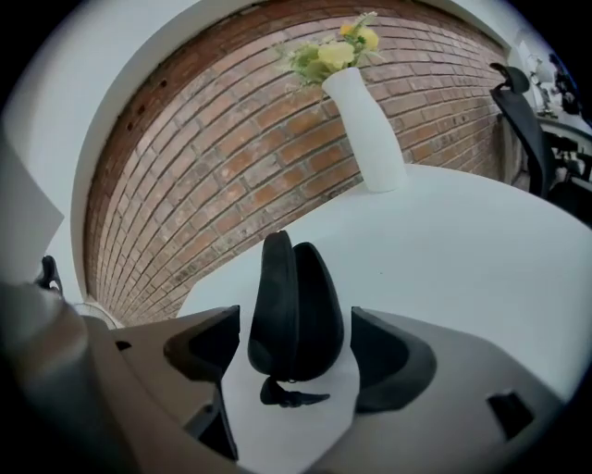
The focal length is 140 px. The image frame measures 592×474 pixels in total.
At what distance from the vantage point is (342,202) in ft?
1.036

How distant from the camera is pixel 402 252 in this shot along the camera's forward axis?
0.145 metres

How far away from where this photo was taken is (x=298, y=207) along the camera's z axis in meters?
0.424

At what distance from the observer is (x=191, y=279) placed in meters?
0.534

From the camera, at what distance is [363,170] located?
0.253 metres

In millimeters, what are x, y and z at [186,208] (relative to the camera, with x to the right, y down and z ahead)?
(-361, -103, 392)

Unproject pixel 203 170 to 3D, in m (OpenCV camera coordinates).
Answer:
(-0.267, -0.203, 0.345)

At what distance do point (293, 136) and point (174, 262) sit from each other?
0.654m

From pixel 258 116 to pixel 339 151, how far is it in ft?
0.798

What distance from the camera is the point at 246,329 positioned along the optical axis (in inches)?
7.22

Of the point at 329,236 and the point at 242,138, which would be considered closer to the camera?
the point at 329,236

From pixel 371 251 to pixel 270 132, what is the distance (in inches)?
14.67

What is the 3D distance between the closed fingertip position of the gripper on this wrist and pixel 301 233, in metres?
0.218

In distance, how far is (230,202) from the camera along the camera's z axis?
0.398 metres

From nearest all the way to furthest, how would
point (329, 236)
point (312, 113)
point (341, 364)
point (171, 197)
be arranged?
point (341, 364) → point (329, 236) → point (312, 113) → point (171, 197)

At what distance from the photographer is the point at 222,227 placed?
43.4 centimetres

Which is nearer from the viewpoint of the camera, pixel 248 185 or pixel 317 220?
pixel 317 220

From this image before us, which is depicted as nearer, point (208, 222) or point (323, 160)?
point (323, 160)

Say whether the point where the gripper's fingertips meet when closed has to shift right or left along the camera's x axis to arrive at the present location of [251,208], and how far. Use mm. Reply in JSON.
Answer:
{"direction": "left", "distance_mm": 127}

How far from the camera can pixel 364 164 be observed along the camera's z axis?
241 mm

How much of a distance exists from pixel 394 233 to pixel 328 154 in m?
0.299

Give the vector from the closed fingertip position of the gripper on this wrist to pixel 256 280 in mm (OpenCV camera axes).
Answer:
(-68, 28, 158)

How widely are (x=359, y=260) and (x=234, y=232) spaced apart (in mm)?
399

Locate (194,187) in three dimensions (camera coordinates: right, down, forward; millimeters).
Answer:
(-310, -162, 364)

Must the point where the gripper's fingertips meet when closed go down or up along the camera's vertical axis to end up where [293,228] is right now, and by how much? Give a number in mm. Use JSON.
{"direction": "up", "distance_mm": 82}

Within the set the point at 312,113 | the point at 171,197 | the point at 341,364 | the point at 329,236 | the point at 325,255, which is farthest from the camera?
the point at 171,197

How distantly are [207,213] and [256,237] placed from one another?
7.12 inches
